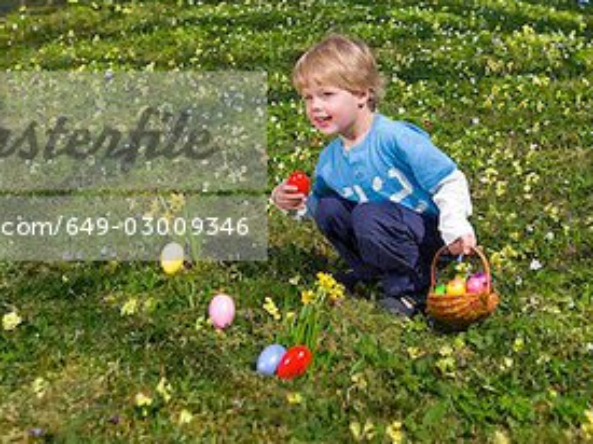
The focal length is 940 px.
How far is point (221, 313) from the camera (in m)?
5.969
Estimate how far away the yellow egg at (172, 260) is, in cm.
661.3
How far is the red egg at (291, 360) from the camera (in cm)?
543.4
